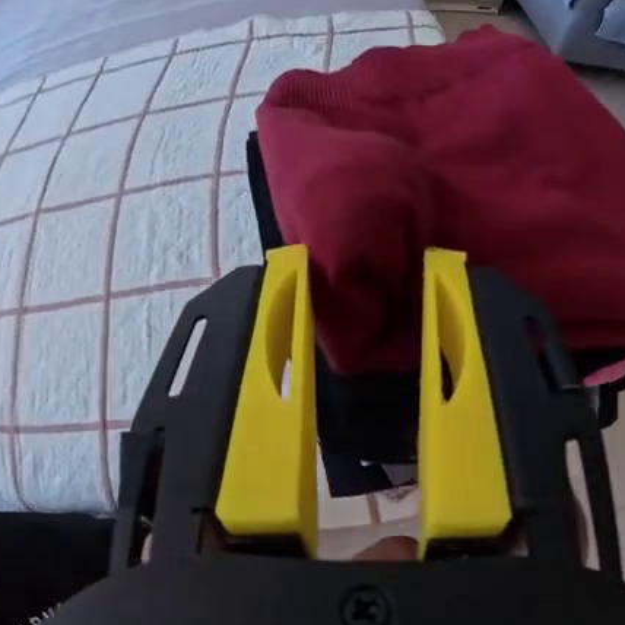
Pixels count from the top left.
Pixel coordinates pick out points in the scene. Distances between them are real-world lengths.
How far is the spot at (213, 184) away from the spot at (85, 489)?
Roughly 50.8cm
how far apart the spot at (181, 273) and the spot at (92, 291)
Roughly 15.8cm
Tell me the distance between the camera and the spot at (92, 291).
Roughly 60.9cm
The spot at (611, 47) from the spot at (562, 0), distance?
Roughly 28.1cm
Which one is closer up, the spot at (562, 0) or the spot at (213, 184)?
The spot at (213, 184)
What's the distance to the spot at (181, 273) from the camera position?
Roughly 59.8cm
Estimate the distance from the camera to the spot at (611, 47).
Roughly 112.7cm
